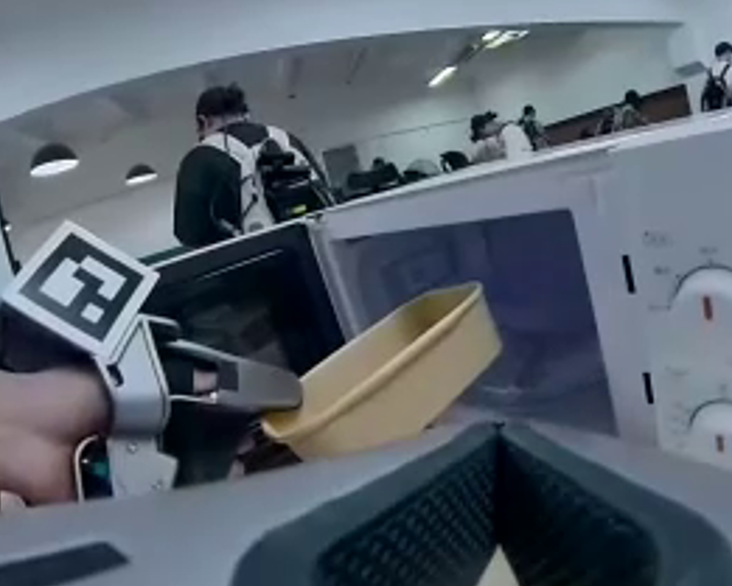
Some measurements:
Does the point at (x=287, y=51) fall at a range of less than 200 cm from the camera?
nope
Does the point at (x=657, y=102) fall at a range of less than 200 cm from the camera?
nope
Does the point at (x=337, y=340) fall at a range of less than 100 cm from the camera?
yep
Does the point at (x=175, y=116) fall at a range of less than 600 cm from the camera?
yep
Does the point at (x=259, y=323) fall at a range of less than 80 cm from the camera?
yep
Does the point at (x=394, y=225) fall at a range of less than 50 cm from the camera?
yep
